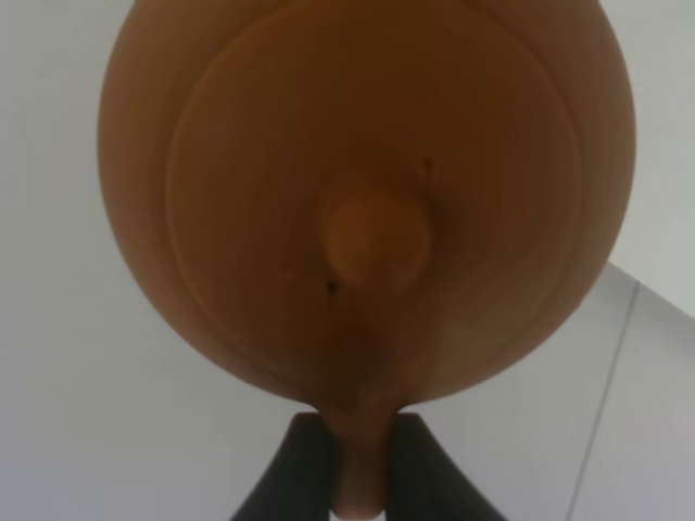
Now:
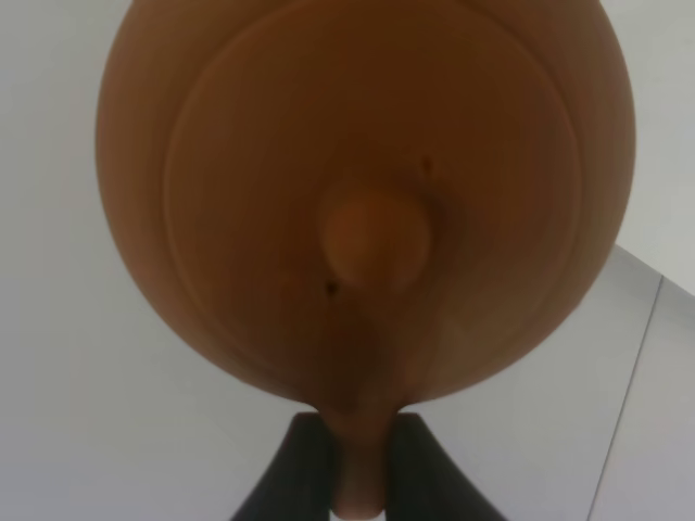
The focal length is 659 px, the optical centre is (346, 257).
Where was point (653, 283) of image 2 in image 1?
[628, 289]
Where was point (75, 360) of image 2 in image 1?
[46, 366]
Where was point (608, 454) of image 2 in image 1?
[584, 459]
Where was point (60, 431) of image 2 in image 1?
[30, 438]
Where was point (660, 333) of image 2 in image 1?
[636, 339]
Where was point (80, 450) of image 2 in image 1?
[51, 458]
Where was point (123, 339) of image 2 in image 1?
[95, 344]
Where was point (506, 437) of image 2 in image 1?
[483, 443]
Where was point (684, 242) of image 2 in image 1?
[658, 248]
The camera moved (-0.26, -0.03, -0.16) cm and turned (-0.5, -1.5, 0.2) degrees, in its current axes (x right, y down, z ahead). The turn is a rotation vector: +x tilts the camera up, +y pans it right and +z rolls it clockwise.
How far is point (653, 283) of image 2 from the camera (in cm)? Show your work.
In image 1: (628, 289)
Lens distortion: small
Corrected for the turn = (628, 289) rotated by (0.5, 1.5, -0.2) degrees = (649, 283)
Parallax in x = 649 - 653 = -4 px, too small to triangulate
Depth by eye ≈ 32.4 cm
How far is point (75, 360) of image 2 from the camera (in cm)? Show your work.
In image 1: (46, 366)
Lens distortion: small
Corrected for the turn = (46, 366) rotated by (0.5, 1.5, -0.2) degrees = (67, 360)
Parallax in x = 67 - 75 = -8 px, too small to triangulate
Depth by eye ≈ 29.3 cm
